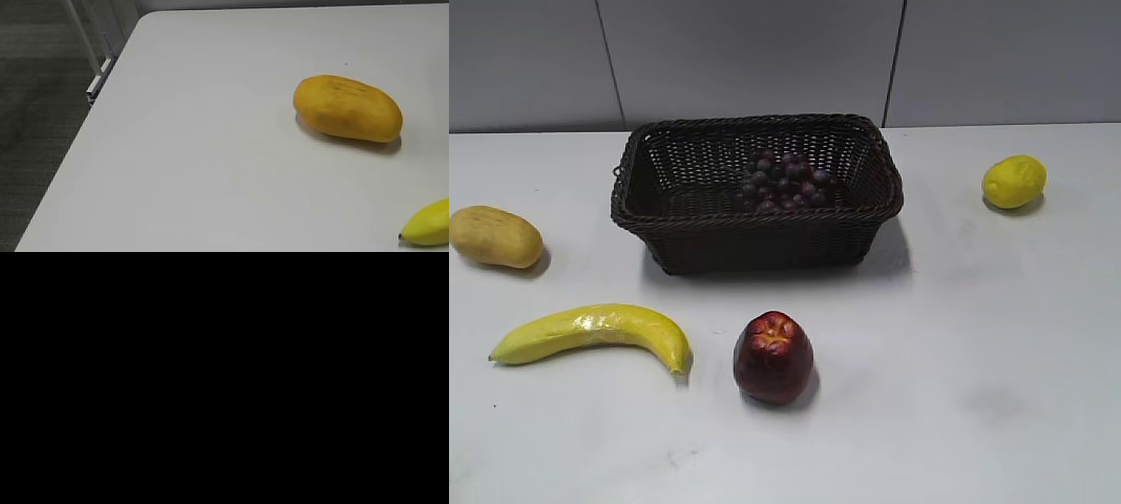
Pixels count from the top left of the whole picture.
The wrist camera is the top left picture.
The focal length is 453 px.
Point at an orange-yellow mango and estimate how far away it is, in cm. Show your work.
Pixel: (348, 109)
Opposite edges: (293, 99), (402, 117)
Size in the image = sqrt((402 - 293)**2 + (117 - 99)**2) = 110 px
Actual size ~ 10.6 cm
Depth = focal length * actual size / size in the image = 453 * 10.6 / 110 = 43.7 cm
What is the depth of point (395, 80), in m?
0.515
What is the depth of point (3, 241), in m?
1.335
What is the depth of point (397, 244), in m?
0.379
